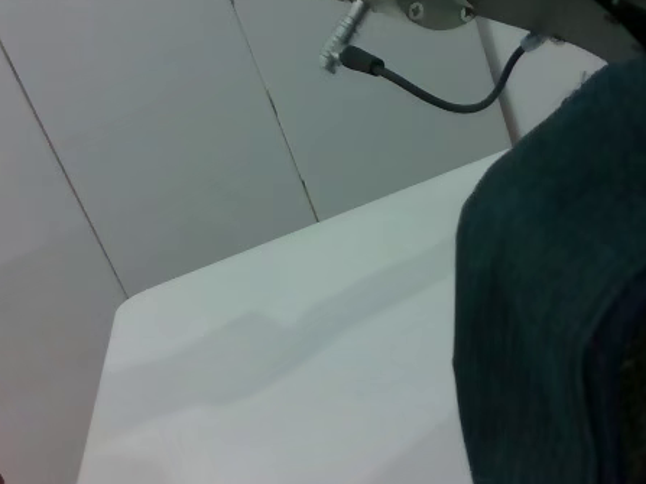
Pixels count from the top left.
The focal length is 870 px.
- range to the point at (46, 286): 1.46 metres
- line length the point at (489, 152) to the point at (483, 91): 0.10 metres
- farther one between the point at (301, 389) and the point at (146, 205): the point at (146, 205)
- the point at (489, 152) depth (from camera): 1.41 metres
